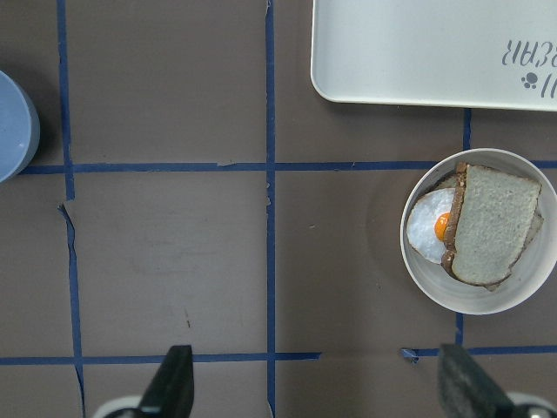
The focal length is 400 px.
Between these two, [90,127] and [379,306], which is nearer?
[90,127]

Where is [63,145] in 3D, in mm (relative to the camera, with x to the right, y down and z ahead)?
(-258, -77, 477)

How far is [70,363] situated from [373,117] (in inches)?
18.95

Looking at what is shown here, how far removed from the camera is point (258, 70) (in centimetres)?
47.7

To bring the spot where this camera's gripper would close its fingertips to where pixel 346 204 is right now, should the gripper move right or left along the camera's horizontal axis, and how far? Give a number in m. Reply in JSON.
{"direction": "right", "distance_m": 0.069}

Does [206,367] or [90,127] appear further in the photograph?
[206,367]

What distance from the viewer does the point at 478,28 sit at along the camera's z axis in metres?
0.481

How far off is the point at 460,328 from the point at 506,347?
0.067m

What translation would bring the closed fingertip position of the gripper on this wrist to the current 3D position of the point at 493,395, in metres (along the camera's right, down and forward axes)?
(0.046, -0.006, -0.050)

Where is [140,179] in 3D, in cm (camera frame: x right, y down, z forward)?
(-16.8, -3.7, 48.4)

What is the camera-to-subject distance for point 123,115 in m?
0.477

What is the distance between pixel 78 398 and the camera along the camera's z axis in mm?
506

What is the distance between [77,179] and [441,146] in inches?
17.41

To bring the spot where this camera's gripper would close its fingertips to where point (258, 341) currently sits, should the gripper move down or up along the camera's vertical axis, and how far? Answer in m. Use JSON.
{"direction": "down", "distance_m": 0.107}

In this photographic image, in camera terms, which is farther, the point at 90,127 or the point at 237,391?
the point at 237,391

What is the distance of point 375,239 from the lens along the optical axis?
0.501 m

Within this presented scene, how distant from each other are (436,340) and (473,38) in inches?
14.73

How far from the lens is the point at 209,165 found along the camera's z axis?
1.593 feet

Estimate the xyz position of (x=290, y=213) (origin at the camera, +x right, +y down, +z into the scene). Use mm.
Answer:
(11, 4, 494)

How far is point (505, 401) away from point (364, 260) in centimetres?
39.5

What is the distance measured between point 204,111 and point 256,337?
284 millimetres

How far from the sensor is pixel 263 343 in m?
0.508

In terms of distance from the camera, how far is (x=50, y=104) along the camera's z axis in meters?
0.472

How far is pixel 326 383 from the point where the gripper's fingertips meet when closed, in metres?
0.394

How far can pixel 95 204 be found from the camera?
19.09 inches
